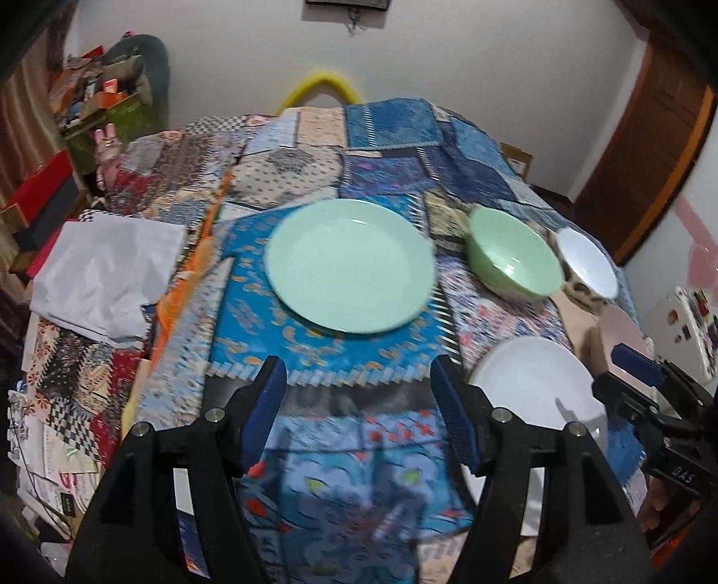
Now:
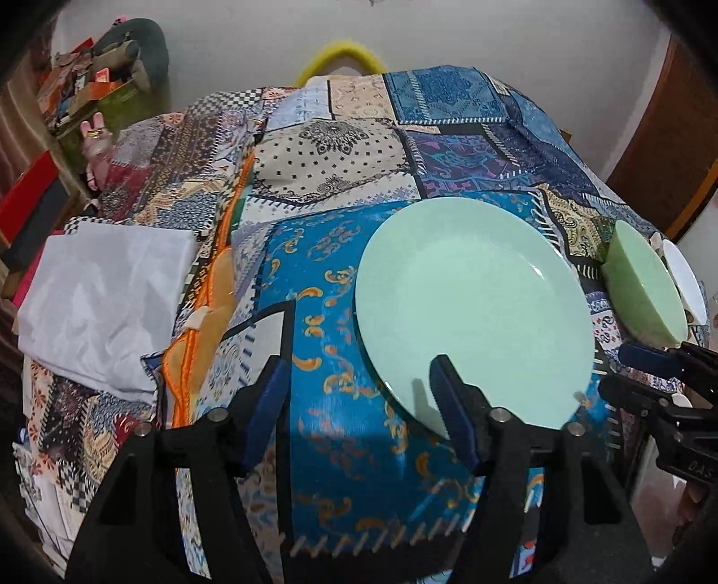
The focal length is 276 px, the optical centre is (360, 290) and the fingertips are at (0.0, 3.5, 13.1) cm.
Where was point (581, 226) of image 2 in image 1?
[448, 214]
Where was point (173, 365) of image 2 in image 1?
[164, 306]
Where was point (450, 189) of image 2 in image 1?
[358, 196]
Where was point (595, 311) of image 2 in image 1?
[446, 270]
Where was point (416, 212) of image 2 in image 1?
[315, 207]
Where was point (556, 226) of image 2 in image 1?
[425, 215]
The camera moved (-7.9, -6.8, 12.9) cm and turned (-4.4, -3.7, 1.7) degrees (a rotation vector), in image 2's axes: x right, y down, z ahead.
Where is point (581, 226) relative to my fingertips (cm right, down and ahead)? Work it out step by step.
In image 1: (448, 214)
Lens distortion: too large to triangulate
Estimated depth: about 19.8 cm
Right of the camera: about 21.4 cm
Down from the camera: about -6.2 cm
Offset = (right, down, depth) - fingertips = (21.4, -6.2, 19.8) - (0.0, 3.5, 13.1) = (21.4, -9.7, 6.7) cm
Between the fingers? no
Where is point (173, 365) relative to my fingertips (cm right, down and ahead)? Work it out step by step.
In image 1: (164, 306)
Lens distortion: too large to triangulate
Estimated depth: about 22.1 cm
Right of the camera: about -18.5 cm
Down from the camera: about 7.4 cm
Offset = (right, down, depth) - fingertips = (-18.5, 7.4, 22.1) - (0.0, 3.5, 13.1) = (-18.5, 3.9, 9.0) cm
Between the fingers? no
